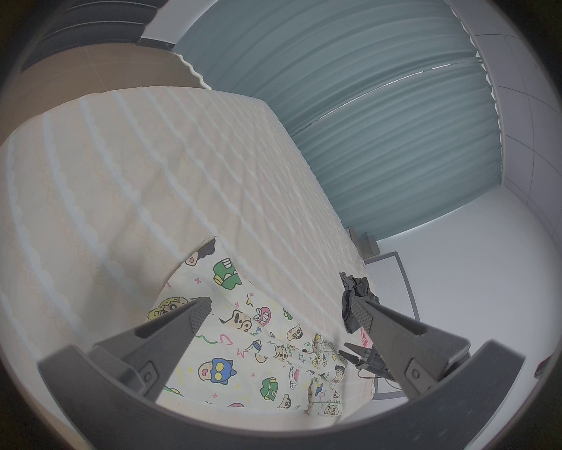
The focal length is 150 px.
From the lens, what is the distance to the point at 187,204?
9.04 inches

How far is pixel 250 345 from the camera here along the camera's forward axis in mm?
194

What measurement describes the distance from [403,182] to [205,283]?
188.2 centimetres

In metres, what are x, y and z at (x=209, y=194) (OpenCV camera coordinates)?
(-0.140, -0.060, 0.277)

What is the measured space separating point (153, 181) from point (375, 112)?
158.9 cm

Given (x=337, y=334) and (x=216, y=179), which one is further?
(x=337, y=334)

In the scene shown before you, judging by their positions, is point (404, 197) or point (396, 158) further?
point (404, 197)

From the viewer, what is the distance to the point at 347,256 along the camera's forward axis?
3.565 ft

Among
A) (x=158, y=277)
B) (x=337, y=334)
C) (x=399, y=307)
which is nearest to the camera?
(x=158, y=277)

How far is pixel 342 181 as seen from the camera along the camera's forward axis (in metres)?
1.490

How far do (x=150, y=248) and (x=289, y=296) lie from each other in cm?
31.6

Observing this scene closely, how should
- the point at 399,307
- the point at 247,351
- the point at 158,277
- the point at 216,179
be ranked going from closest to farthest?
the point at 158,277 < the point at 247,351 < the point at 216,179 < the point at 399,307

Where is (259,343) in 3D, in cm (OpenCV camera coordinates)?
(-3.5, 19.0, 20.3)

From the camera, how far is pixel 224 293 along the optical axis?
0.204 meters

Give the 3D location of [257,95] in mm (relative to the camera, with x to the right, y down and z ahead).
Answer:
(-214, -1186, 1122)

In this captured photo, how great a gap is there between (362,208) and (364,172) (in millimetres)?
443

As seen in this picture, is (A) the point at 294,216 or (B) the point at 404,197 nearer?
(A) the point at 294,216

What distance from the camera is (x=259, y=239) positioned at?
352 mm

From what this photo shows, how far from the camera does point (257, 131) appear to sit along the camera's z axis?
0.585m

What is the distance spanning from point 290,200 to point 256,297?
1.337 feet

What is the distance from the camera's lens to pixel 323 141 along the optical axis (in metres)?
1.276

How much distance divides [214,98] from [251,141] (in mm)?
214

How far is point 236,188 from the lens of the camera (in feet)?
1.151
